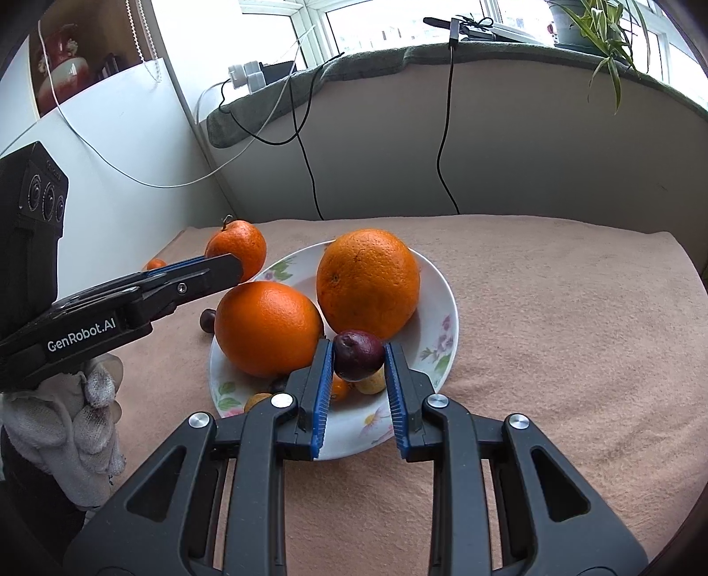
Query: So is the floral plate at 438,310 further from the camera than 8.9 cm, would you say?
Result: yes
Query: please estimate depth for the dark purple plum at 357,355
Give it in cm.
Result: 11.2 cm
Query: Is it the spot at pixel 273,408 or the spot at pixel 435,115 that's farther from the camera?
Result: the spot at pixel 435,115
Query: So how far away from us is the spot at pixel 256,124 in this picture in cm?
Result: 40.9 cm
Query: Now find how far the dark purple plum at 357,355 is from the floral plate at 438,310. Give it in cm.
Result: 7.5 cm
